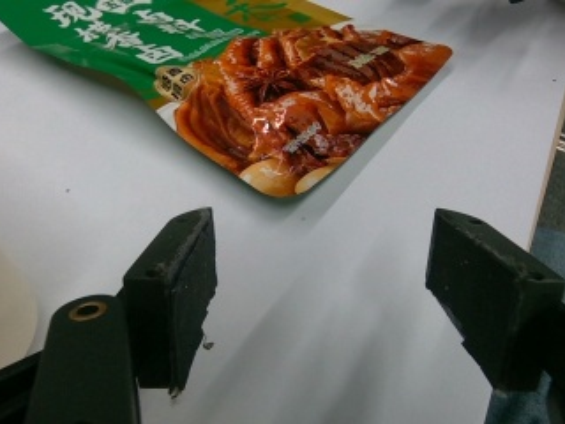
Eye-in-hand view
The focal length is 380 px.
- the spot at column 271, row 135 depth: 16.8cm
- camera range to the spot at column 380, row 287: 13.6cm
- farthest of the spot at column 193, row 242 and the spot at column 248, row 287: the spot at column 248, row 287
- depth to the spot at column 436, row 325: 12.7cm
- the spot at column 46, row 311 distance from viewpoint: 12.8cm
- the spot at column 46, row 311 to the spot at column 271, row 135 straight line: 10.7cm
- the spot at column 251, row 269 / the spot at column 193, row 242 distance: 6.1cm
- real distance the spot at column 380, row 287 to the spot at column 248, row 287: 4.7cm
